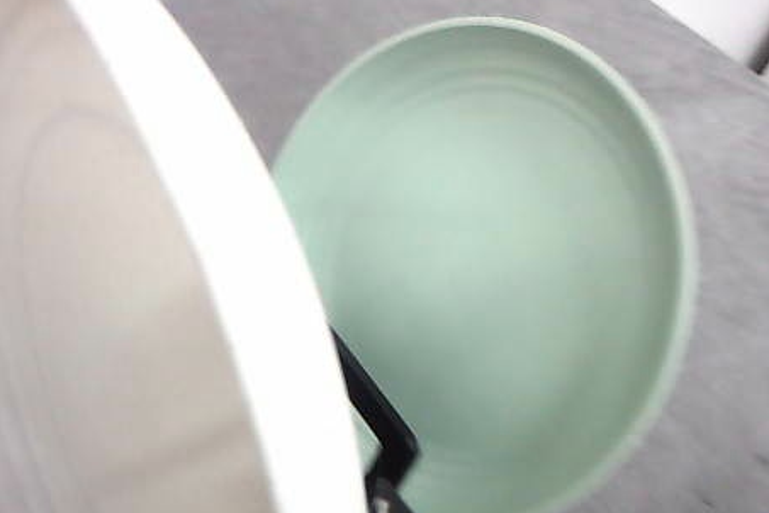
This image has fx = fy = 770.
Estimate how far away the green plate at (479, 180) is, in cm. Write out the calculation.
Actual size ≈ 18.8 cm
Edge pixels: (414, 31), (603, 478)
Size in the image = √((603 - 414)² + (478 - 31)²) = 485 px
Distance from the camera = focal length × actual size / size in the image = 770 × 18.8 / 485 = 29.8 cm
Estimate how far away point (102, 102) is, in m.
0.14
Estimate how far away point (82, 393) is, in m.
0.19
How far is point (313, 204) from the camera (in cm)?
35.9
